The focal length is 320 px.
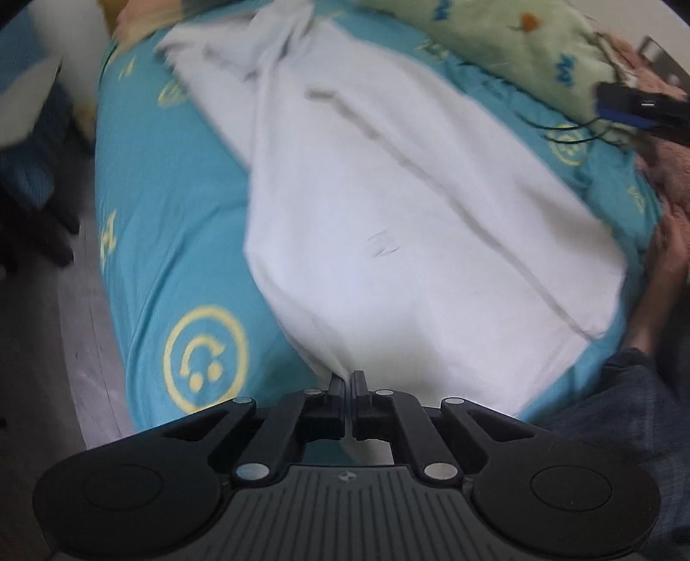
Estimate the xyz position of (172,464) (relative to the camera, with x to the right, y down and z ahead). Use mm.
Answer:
(-39, 36, 57)

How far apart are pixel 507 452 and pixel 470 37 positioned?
1.953 ft

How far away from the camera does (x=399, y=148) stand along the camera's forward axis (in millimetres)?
276

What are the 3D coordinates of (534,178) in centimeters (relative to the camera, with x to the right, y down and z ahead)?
(18.8, -12.3, 26.9)

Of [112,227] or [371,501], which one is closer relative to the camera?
[371,501]

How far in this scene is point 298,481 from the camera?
0.058 meters

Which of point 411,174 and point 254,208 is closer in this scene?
point 254,208

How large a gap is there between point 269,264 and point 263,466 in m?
0.176

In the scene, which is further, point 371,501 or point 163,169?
point 163,169

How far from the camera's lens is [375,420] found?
0.331 feet

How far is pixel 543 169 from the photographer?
0.888 feet

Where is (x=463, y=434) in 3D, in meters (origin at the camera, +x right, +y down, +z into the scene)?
(0.031, 0.036, 0.079)

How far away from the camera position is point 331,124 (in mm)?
281

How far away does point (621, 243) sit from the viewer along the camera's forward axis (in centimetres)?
29.6

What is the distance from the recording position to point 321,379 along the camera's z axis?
0.695ft

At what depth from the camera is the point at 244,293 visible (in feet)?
0.752

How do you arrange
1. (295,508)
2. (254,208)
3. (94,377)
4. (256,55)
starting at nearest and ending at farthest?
1. (295,508)
2. (254,208)
3. (256,55)
4. (94,377)

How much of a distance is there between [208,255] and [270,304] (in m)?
0.071

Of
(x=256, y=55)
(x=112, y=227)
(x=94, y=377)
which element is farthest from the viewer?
(x=94, y=377)

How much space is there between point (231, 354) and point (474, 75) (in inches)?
21.81

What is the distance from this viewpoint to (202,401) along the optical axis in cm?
20.5

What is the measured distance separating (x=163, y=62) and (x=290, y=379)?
531mm

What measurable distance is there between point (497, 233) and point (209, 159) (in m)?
0.274
